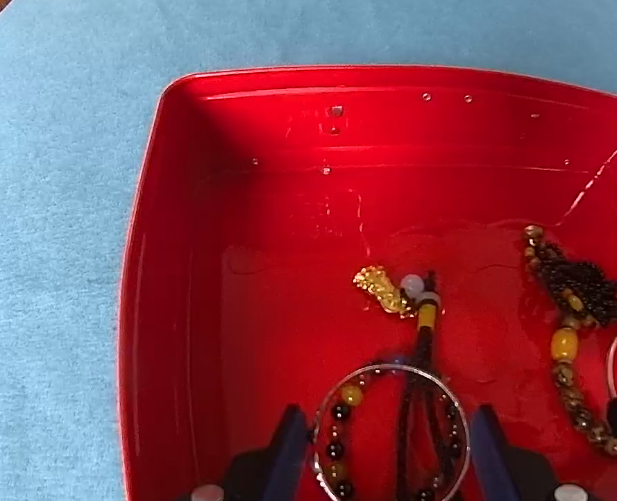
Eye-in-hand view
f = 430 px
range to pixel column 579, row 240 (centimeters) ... 20.0
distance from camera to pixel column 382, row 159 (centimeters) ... 21.6
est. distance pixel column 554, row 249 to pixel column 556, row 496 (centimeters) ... 15.5
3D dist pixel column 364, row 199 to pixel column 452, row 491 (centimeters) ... 14.0
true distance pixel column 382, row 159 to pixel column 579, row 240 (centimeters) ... 11.7
